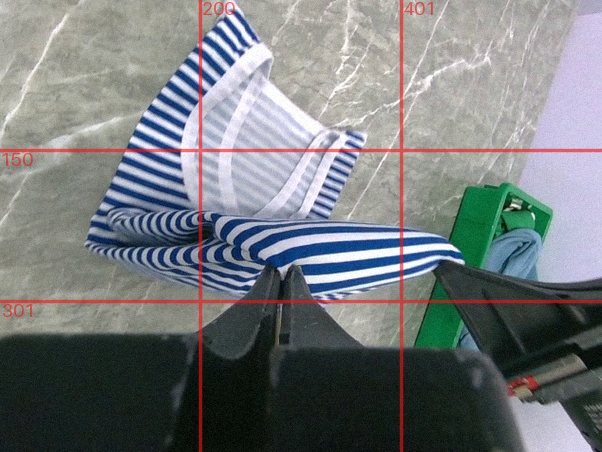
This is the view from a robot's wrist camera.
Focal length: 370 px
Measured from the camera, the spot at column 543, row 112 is 67.4 cm away.
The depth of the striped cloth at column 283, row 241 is 15.9 cm.
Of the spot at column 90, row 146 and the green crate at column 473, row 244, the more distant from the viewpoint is the green crate at column 473, row 244.
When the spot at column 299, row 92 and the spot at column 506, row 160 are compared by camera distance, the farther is the spot at column 506, row 160.
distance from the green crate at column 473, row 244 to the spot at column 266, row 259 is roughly 46.0 cm
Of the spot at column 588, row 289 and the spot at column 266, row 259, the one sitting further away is the spot at column 588, row 289.
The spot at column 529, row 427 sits 66.0 cm from the camera.
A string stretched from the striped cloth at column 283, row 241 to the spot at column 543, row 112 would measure 71.6 cm.
